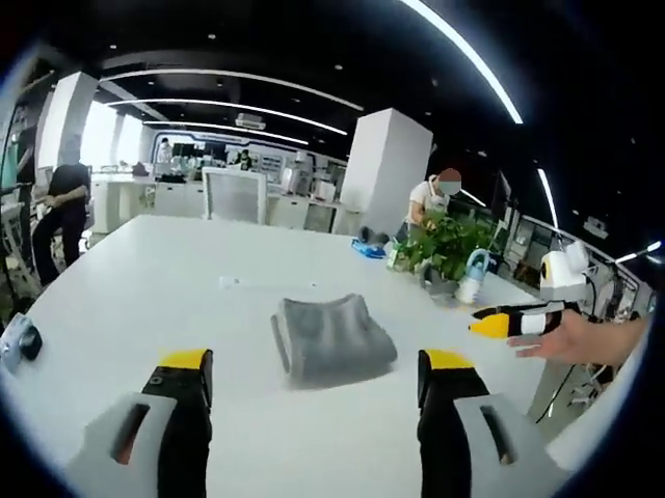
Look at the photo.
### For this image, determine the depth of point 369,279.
71 cm

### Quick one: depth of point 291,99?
399 cm

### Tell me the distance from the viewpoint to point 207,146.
538 cm

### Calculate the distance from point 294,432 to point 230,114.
728 cm

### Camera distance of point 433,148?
385 cm

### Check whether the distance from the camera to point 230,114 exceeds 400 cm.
yes

